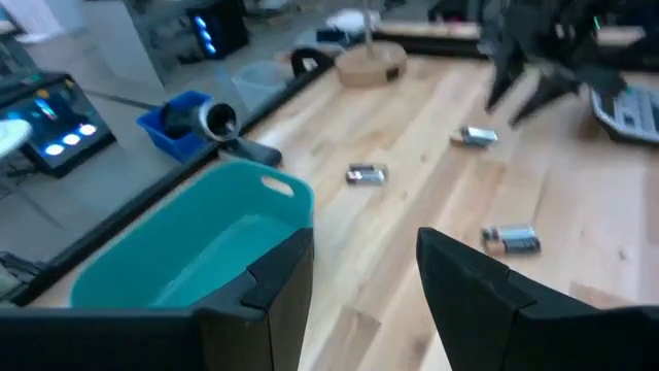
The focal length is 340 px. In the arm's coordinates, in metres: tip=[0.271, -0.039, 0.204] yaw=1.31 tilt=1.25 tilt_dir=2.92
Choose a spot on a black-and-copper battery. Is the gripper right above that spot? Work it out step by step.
Black-and-copper battery: at (507, 240)
Going straight down, the gripper lands: below the image
Offset right in the image: about 0.146 m
Offset up in the image: about 0.153 m
Image right, in the arm's axes = (cos(yaw), sin(yaw)) = (cos(1.31), sin(1.31)) = (0.258, 0.966)
Image up, in the arm's axes = (-sin(yaw), cos(yaw)) = (-0.966, 0.258)
Move = offset right * image right + offset up * image up = 0.146 * (0.258, 0.966) + 0.153 * (-0.966, 0.258) = (-0.110, 0.181) m
Target = tip + move = (0.271, -0.039) + (-0.110, 0.181) = (0.161, 0.142) m
Length of the move = sqrt((-0.110)^2 + 0.181^2) = 0.212 m
Lined up (within 0.02 m)? 0.212 >= 0.02, so no
